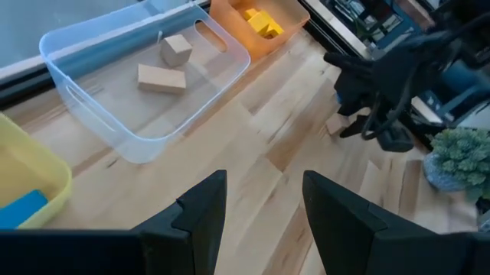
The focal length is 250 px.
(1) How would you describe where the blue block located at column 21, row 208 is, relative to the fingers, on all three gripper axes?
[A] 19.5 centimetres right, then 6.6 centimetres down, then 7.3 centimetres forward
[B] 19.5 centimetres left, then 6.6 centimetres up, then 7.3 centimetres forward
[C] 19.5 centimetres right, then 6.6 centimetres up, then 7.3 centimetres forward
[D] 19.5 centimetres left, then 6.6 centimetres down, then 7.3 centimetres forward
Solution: D
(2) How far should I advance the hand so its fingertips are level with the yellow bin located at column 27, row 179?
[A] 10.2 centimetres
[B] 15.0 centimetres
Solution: A
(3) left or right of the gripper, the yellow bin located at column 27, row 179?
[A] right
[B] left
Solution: B
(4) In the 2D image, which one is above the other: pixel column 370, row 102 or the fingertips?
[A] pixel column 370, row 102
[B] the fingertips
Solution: A
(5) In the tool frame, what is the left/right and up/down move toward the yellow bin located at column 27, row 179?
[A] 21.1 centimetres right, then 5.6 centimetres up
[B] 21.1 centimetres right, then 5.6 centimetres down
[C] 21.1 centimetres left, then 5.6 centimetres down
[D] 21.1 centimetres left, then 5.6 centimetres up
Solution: C
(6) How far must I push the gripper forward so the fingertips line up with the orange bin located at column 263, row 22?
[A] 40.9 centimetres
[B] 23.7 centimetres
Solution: A
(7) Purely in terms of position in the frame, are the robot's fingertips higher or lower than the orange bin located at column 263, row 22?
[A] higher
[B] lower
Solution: B
